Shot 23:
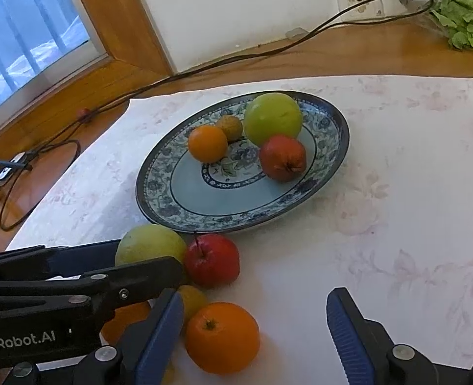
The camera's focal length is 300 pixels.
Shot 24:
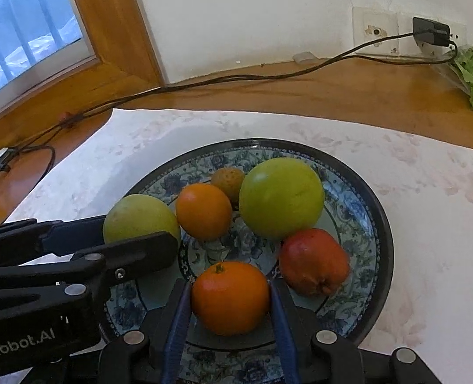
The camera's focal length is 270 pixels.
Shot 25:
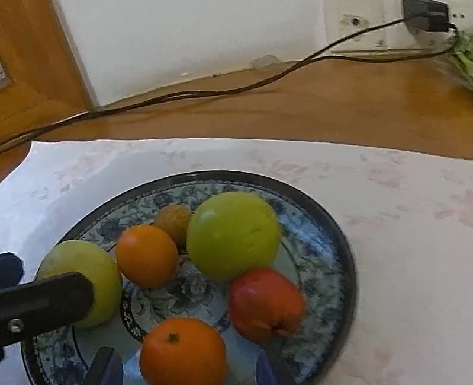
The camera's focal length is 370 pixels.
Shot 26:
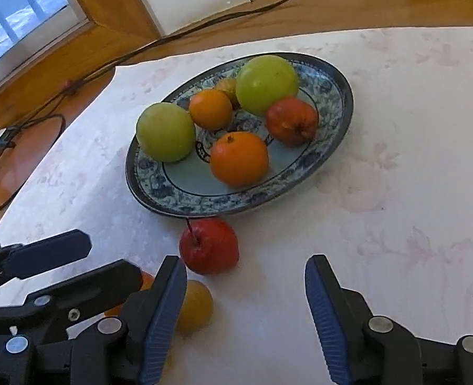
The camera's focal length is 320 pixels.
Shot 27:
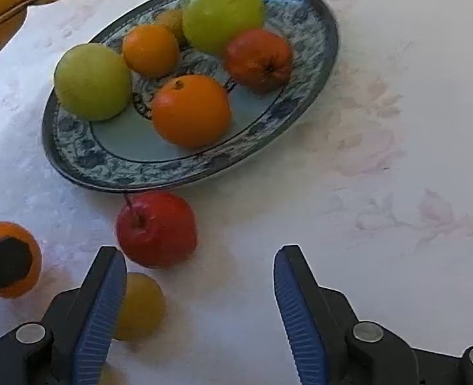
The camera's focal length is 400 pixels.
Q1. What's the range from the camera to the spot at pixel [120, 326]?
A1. Approx. 0.133m.

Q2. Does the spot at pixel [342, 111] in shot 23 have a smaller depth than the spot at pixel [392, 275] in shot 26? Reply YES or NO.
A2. NO.

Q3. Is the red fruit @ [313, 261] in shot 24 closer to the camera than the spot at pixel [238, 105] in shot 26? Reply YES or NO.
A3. YES.

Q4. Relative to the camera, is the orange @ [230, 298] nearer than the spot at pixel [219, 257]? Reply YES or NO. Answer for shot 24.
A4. YES.

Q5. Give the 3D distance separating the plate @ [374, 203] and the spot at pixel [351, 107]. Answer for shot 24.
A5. Approx. 0.174m.

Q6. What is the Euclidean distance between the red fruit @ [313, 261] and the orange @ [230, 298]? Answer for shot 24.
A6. Approx. 0.038m.

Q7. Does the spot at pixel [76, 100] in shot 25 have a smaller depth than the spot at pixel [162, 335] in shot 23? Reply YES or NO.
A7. NO.

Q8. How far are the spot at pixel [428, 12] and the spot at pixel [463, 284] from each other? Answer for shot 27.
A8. Approx. 0.158m.

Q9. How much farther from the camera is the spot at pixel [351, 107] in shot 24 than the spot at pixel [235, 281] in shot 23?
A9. 0.102m.

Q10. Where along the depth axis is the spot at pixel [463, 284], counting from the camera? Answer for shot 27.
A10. Approx. 0.122m.

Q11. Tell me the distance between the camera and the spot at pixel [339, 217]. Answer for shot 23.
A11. Approx. 0.177m.

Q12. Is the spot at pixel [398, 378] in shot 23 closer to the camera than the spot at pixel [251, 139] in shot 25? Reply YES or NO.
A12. YES.

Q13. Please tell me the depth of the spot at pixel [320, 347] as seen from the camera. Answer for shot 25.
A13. Approx. 0.138m.

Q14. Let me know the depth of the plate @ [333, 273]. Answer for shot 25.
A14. Approx. 0.168m.

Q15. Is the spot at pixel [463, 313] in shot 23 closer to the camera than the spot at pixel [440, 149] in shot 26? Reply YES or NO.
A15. YES.

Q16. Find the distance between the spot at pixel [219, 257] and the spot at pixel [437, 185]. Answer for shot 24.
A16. Approx. 0.167m.

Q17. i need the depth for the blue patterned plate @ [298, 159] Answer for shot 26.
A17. Approx. 0.196m.

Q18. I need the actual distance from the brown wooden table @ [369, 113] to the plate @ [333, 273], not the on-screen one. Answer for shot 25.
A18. Approx. 0.219m.

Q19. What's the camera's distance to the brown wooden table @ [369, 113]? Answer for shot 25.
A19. Approx. 0.334m.

